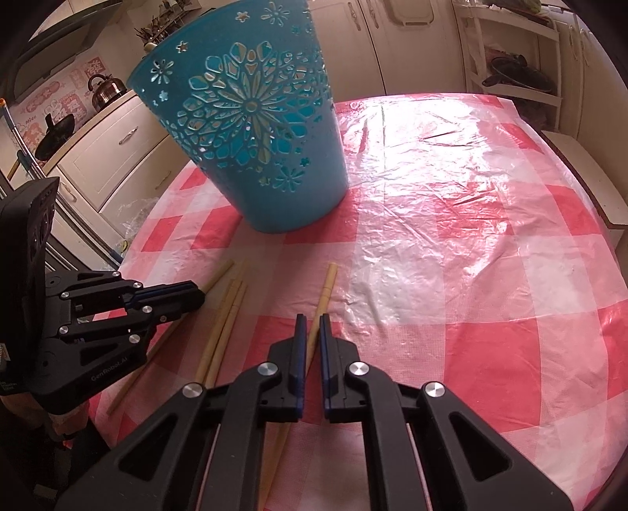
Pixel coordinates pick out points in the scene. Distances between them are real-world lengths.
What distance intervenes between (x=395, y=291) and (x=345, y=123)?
0.23 metres

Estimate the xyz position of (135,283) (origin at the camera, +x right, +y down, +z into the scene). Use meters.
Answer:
(-0.135, 0.015, 0.146)

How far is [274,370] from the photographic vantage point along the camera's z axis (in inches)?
3.04

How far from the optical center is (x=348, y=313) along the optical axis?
130mm

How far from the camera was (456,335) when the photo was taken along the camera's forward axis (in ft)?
0.33

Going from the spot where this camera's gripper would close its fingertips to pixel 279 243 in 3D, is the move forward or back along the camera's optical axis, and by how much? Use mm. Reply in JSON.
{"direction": "forward", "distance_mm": 51}

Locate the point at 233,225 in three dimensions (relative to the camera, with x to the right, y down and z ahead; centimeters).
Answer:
(-7.4, -3.5, 21.4)

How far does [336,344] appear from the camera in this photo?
0.315 ft

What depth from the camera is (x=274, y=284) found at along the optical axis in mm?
158

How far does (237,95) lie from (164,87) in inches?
1.65

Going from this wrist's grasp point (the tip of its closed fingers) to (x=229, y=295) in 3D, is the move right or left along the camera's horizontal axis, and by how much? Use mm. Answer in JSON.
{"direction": "left", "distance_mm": 62}

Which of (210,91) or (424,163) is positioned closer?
(210,91)

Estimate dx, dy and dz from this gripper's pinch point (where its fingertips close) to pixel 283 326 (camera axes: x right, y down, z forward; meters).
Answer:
(-0.019, 0.001, 0.009)

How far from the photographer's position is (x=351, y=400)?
0.225 feet

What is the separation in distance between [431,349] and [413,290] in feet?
0.11

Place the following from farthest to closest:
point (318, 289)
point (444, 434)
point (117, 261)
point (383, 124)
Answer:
point (117, 261) → point (383, 124) → point (318, 289) → point (444, 434)

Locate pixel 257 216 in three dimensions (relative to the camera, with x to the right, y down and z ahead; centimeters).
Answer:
(-4.2, -3.5, 17.4)

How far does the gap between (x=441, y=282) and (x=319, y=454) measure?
109mm

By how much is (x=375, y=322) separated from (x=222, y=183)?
0.425ft

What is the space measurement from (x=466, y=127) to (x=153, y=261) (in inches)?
14.91

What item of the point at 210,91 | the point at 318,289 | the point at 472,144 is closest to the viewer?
the point at 210,91

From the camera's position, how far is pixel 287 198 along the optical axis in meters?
0.16

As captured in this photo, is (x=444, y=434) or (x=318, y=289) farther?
(x=318, y=289)

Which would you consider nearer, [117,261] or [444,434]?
[444,434]

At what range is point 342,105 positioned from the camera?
304 millimetres

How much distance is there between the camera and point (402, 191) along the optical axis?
0.17 m

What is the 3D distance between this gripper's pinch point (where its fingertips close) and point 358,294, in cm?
3.1
